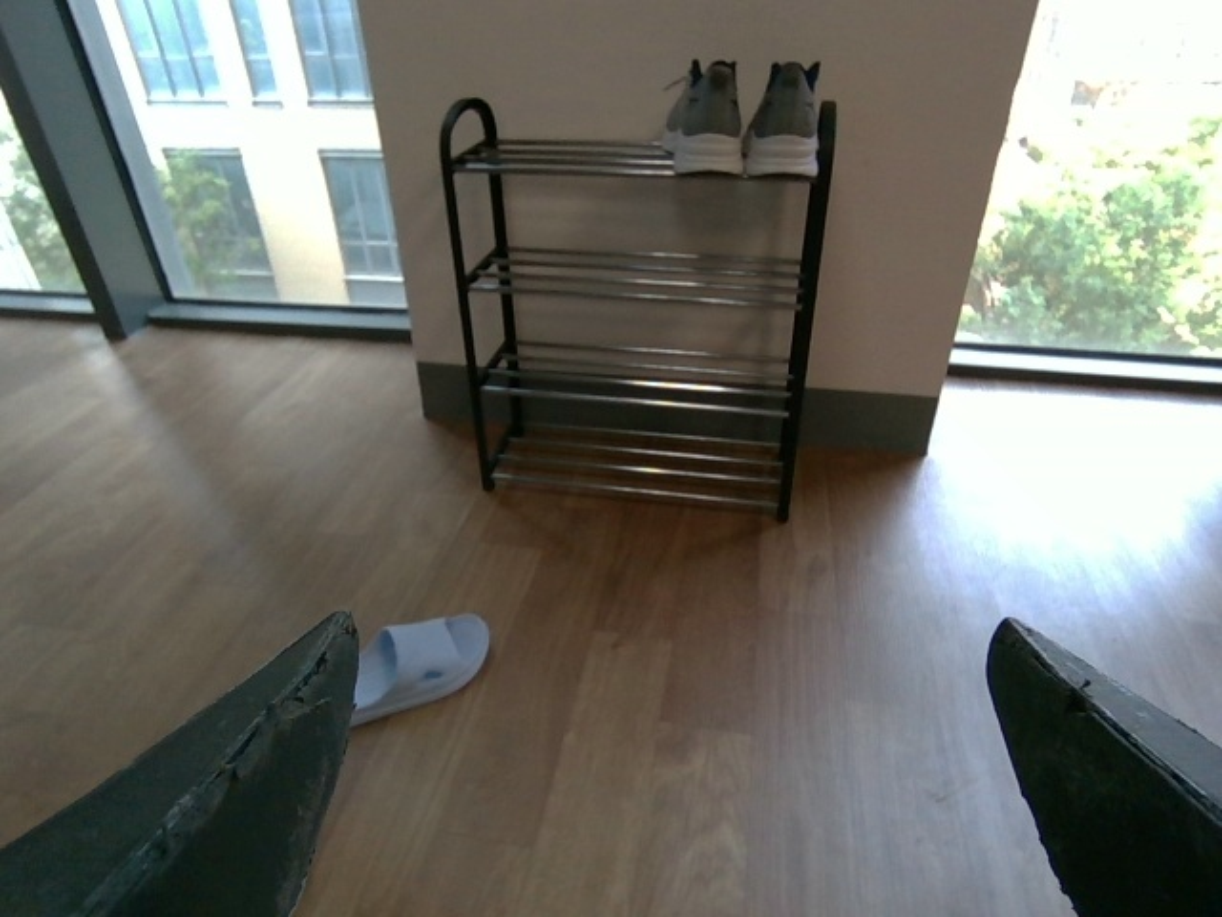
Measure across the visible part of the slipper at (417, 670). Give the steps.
Real size ~ 9.5 cm
Edge pixels: (403, 624), (427, 701)
Size in the image = sqrt((427 - 403)**2 + (701 - 624)**2) = 81 px
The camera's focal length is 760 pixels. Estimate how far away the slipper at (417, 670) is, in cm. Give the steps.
Depth = focal length * real size / size in the image = 760 * 9.5 / 81 = 89.1 cm
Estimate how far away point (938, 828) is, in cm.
72.7
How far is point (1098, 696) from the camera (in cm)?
8.1
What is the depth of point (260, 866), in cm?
7.7
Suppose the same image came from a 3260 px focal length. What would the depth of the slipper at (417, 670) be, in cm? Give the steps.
Depth = focal length * real size / size in the image = 3260 * 9.5 / 81 = 382.3 cm
